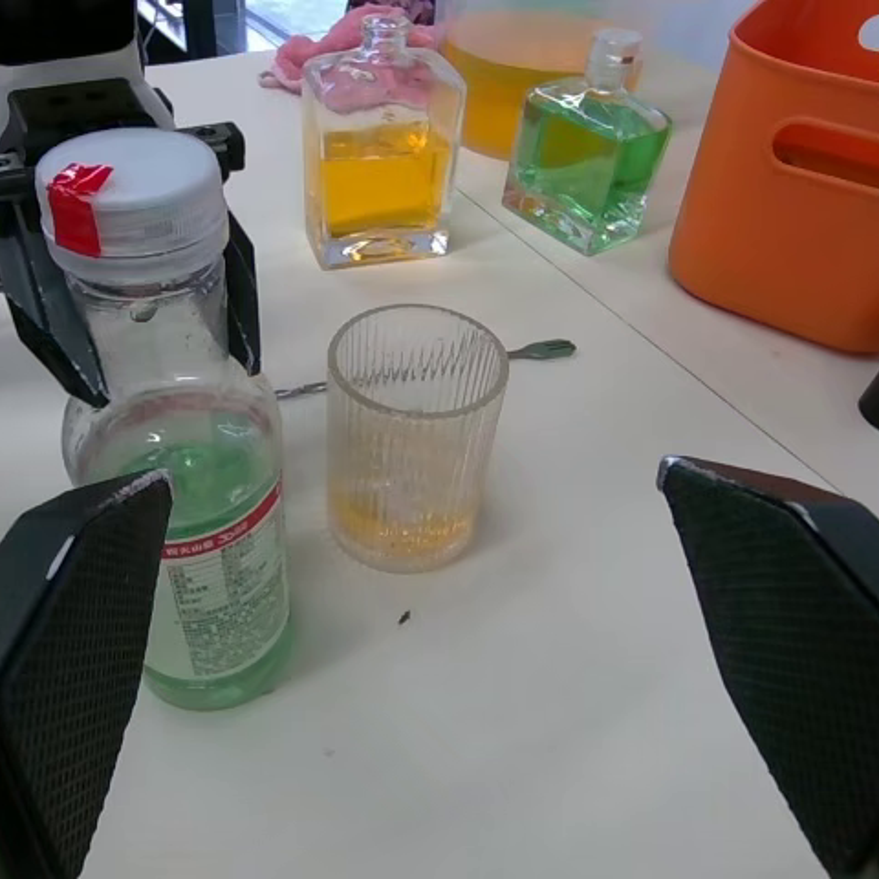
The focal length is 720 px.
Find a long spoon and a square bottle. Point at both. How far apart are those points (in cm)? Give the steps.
Long spoon: pixel (548, 350), depth ≈ 42.6 cm
Square bottle: pixel (379, 169), depth ≈ 44.6 cm
Gap in the image plane ≈ 15.2 cm
Depth gap = 44.6 − 42.6 = 2.0 cm
Total distance = √(gap in the image plane² + depth gap²) = √(15.2² + 2.0²) = 15.3 cm
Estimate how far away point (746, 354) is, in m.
0.43
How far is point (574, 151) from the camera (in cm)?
47.6
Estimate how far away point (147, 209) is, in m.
0.14
